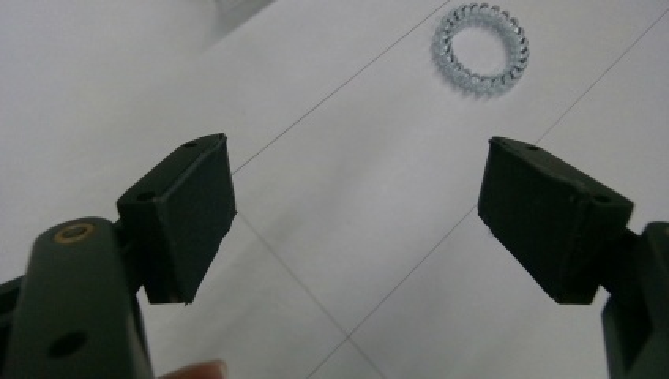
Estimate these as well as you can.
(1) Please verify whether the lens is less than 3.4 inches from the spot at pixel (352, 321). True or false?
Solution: false
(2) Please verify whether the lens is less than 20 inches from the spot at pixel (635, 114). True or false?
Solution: true
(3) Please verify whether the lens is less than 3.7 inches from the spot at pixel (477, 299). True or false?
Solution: false
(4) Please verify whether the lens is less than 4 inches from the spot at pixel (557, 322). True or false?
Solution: false
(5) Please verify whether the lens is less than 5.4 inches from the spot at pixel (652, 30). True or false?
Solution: false
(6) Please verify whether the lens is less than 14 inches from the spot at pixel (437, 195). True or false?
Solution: true
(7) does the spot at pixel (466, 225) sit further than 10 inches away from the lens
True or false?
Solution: false
